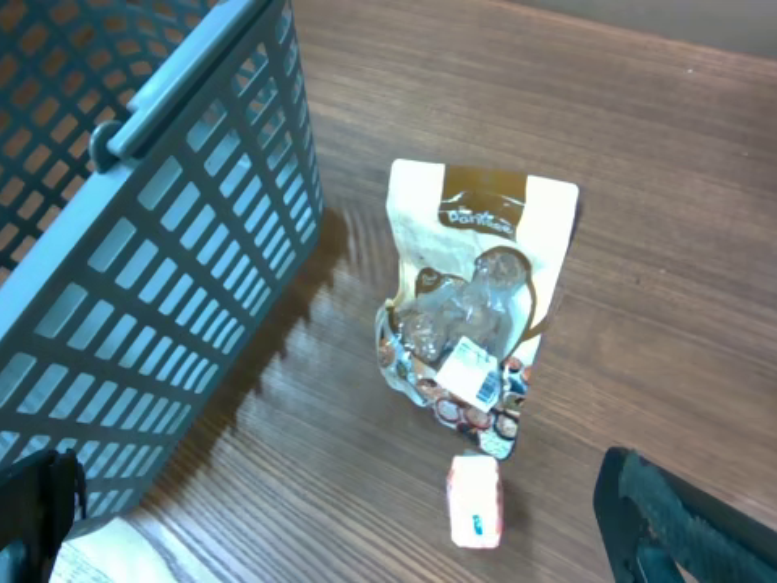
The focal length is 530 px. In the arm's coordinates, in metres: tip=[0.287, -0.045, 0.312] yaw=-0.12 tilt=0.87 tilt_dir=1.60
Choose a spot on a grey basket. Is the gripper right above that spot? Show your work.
Grey basket: pixel (115, 324)
Spot straight below the gripper: (407, 506)
Offset right in the image ≈ -0.134 m
Offset up in the image ≈ 0.082 m
Image right, in the arm's axes = (cos(yaw), sin(yaw)) = (cos(-0.12), sin(-0.12)) = (0.993, -0.120)
Image up, in the arm's axes = (-sin(yaw), cos(yaw)) = (0.120, 0.993)
Move = offset right × image right + offset up × image up = -0.134 × (0.993, -0.120) + 0.082 × (0.120, 0.993) = (-0.123, 0.098) m
Goal = tip + move = (0.287, -0.045) + (-0.123, 0.098) = (0.164, 0.053) m
Distance to move = √((-0.123)² + 0.098²) = 0.157 m
Lined up (within 0.02 m)? 0.157 ≥ 0.02, so no
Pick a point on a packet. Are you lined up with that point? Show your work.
Packet: pixel (483, 221)
Spot straight below the gripper: (407, 506)
Offset right in the image ≈ 0.072 m
Offset up in the image ≈ 0.212 m
Image right, in the arm's axes = (cos(yaw), sin(yaw)) = (cos(-0.12), sin(-0.12)) = (0.993, -0.120)
Image up, in the arm's axes = (-sin(yaw), cos(yaw)) = (0.120, 0.993)
Move = offset right × image right + offset up × image up = 0.072 × (0.993, -0.120) + 0.212 × (0.120, 0.993) = (0.097, 0.202) m
Goal = tip + move = (0.287, -0.045) + (0.097, 0.202) = (0.384, 0.157) m
Distance to move = √(0.097² + 0.202²) = 0.224 m
Lined up (within 0.02 m)? 0.224 ≥ 0.02, so no
